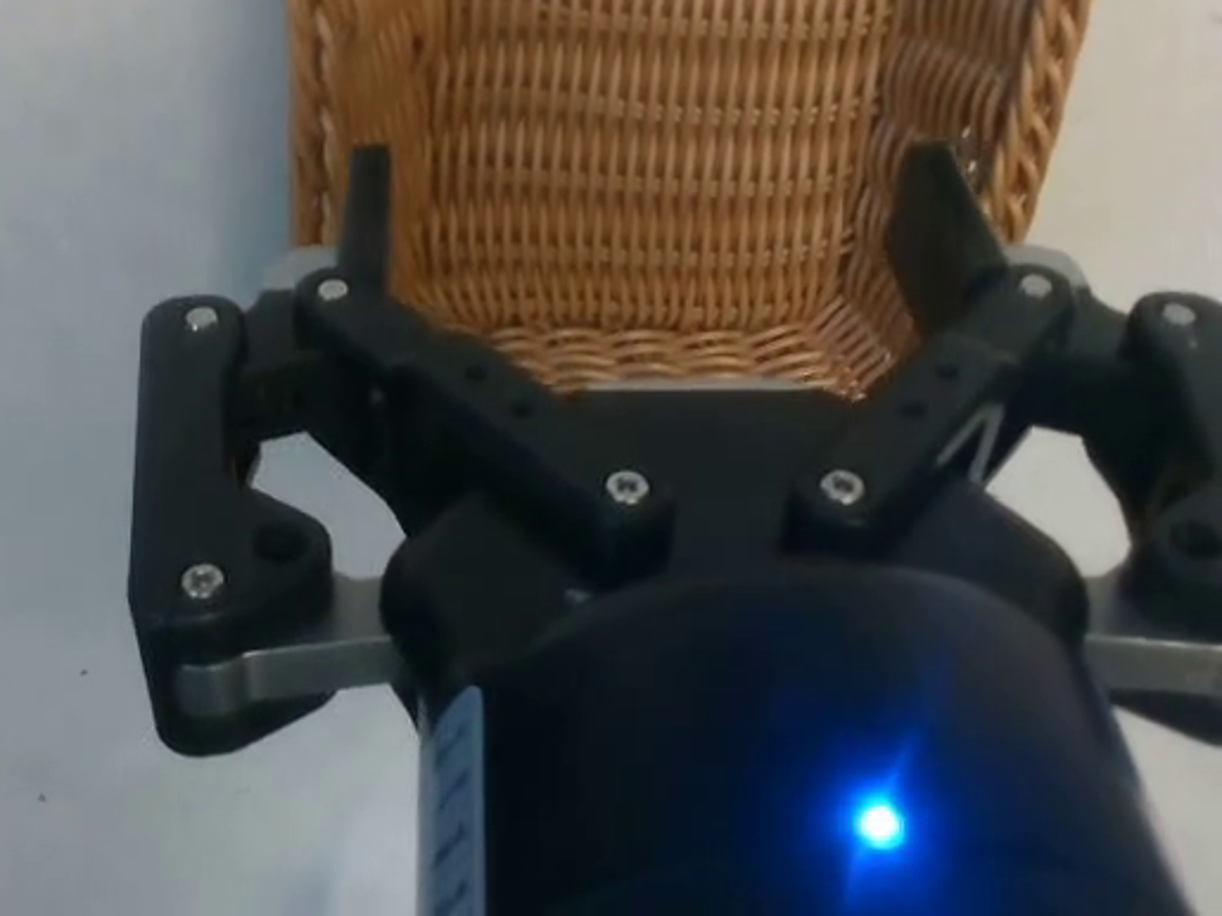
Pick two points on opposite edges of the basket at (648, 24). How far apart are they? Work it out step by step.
True span ≈ 18.8 cm
Edge pixels: (295, 86), (1066, 86)
Apparent span = 1066 − 295 = 771 px
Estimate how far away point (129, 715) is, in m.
0.60
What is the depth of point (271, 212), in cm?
45.2
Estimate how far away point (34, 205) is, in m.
0.46
